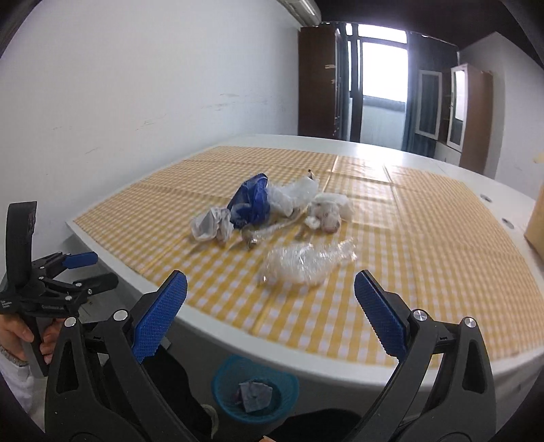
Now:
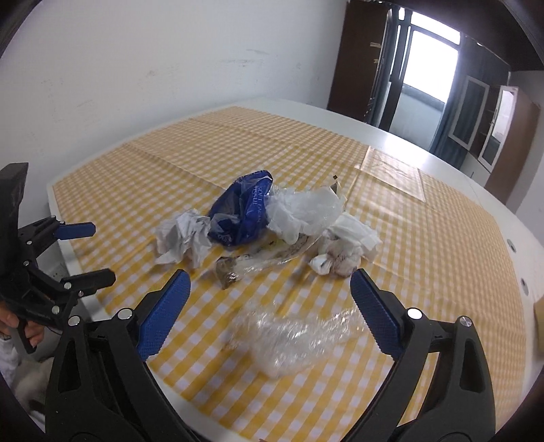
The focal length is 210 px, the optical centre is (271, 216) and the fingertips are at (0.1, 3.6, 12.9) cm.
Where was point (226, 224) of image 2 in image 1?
[242, 211]
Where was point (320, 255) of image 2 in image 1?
[310, 216]
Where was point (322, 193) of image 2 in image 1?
[302, 181]
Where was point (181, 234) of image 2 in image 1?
[213, 217]
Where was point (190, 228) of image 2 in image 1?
[218, 216]
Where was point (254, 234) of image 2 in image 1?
[262, 216]
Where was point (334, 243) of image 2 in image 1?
[318, 208]
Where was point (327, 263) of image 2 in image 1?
[316, 221]
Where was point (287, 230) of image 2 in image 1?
[285, 205]
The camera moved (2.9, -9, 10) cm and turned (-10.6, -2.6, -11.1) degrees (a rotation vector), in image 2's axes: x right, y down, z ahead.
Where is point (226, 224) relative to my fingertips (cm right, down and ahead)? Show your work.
Match in image 1: (242, 211)
Lens distortion: small
Corrected for the turn = (242, 211) rotated by (10.6, 2.6, 11.1) degrees = (256, 167)
Parallax in y = 167 − 224 = -57 px
Pixels from centre = 167 − 216 = -49 px
Depth = (focal length × move down − pixels from centre × move ahead) / parallax = (210 × (-9) − (-49) × 10) / (-57) = (-1890 − (-490)) / (-57) = -1400 / (-57) = 24.6 cm
Right of the camera = (x − centre x) × depth / focal length = (226 − 271) × 24.6 / 210 = -5.3 cm
Down from the camera = (y − centre y) × depth / focal length = (224 − 216) × 24.6 / 210 = 0.9 cm
Offset = (right, down, depth) − fingertips = (-5.3, 0.9, 24.6) − (0.1, 3.6, 12.9) = (-5.4, -2.7, 11.7) cm
Between the fingers? no
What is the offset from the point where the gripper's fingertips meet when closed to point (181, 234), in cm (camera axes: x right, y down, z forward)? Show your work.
Match in image 1: (213, 217)
Lens distortion: small
Corrected for the turn = (213, 217) rotated by (10.6, 2.6, 11.1) degrees = (227, 168)
Parallax in y = 168 − 234 = -66 px
Pixels from centre = 168 − 216 = -48 px
Depth = (focal length × move down − pixels from centre × move ahead) / parallax = (210 × (-9) − (-48) × 10) / (-66) = (-1890 − (-480)) / (-66) = -1410 / (-66) = 21.4 cm
Right of the camera ≈ -9.8 cm
Down from the camera ≈ 1.9 cm
Offset = (right, down, depth) − fingertips = (-9.8, 1.9, 21.4) − (0.1, 3.6, 12.9) = (-9.9, -1.7, 8.5) cm
Between the fingers? no
